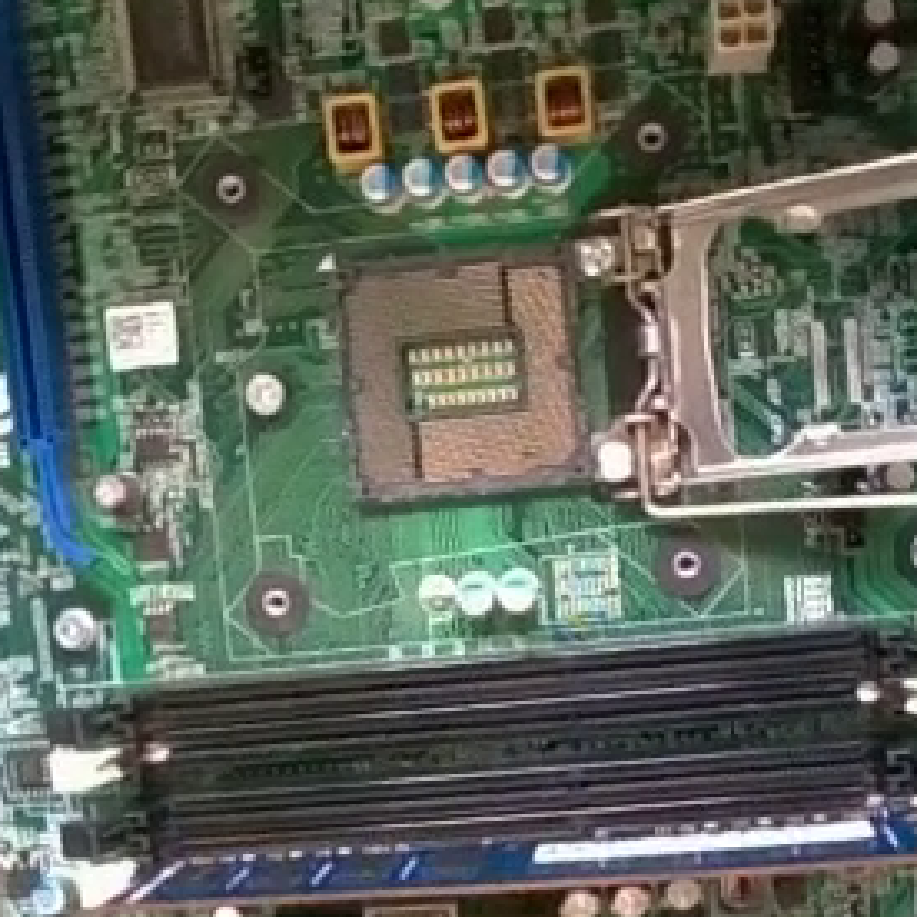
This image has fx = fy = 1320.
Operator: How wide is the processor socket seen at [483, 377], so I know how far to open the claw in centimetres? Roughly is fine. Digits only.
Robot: 4
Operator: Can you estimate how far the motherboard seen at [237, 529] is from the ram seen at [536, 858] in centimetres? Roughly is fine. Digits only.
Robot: 8
